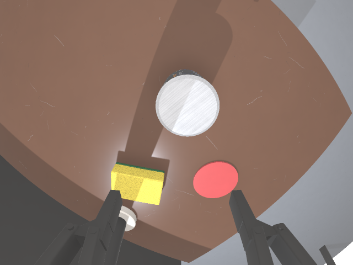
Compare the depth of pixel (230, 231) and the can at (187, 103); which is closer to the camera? The can at (187, 103)
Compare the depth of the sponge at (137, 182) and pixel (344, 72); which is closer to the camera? The sponge at (137, 182)
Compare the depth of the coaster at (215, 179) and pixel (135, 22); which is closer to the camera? Pixel (135, 22)
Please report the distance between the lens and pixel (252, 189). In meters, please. 0.39 m
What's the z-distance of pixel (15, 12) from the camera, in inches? 9 in
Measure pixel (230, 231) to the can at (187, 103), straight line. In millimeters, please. 425 mm
